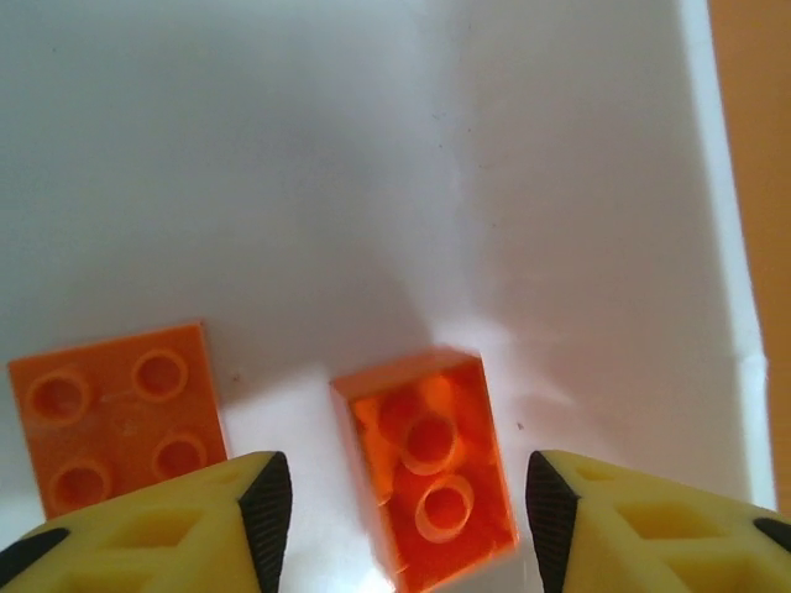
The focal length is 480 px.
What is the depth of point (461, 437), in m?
0.105
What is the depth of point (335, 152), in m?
0.116
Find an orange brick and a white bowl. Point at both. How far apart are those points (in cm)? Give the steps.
Orange brick: at (425, 476), depth: about 10.3 cm
White bowl: at (372, 148), depth: about 11.8 cm
Difference in the image plane: about 7.6 cm
Depth difference = 11.8 - 10.3 = 1.5 cm
Straight-line distance = sqrt(difference in the image plane^2 + depth difference^2) = sqrt(7.6^2 + 1.5^2) = 7.7 cm
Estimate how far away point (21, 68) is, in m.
0.095
